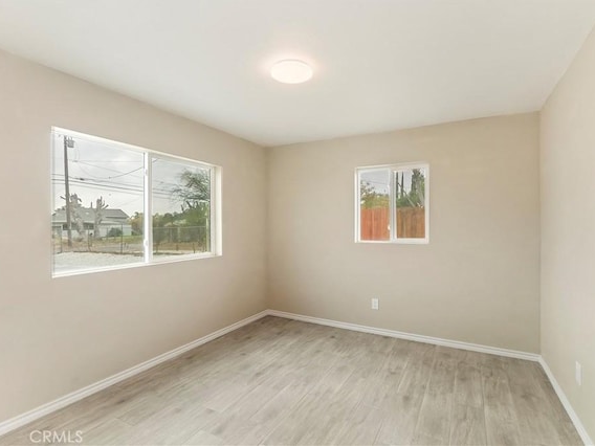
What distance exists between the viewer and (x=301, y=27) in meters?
1.73

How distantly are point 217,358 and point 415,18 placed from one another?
3164 mm

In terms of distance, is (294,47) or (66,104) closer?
(294,47)

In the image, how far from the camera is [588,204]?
1.77 metres

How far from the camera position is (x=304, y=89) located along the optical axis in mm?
2532

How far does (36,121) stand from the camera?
7.08ft

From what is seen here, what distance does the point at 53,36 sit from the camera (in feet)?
6.13

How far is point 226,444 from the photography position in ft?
6.02

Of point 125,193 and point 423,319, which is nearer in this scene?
point 125,193

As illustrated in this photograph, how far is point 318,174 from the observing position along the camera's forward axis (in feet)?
13.4

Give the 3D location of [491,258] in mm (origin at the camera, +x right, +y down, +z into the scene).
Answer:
(2016, 363, 3065)

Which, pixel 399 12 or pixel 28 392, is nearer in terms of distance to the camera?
pixel 399 12

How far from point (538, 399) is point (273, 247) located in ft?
10.7

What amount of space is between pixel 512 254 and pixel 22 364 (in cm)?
414

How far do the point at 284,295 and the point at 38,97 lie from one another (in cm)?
334

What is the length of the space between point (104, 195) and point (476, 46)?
304cm

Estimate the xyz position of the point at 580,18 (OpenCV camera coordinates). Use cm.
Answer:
(155, -112, 160)

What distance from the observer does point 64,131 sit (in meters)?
2.35

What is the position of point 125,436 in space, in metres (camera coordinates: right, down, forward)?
(-1.07, 1.33, 1.92)

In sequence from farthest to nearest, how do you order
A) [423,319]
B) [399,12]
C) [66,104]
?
1. [423,319]
2. [66,104]
3. [399,12]

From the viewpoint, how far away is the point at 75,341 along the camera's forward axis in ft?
7.67

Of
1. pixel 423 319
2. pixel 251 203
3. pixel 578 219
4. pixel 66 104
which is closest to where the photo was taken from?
pixel 578 219

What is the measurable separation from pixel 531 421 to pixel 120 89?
12.9 feet
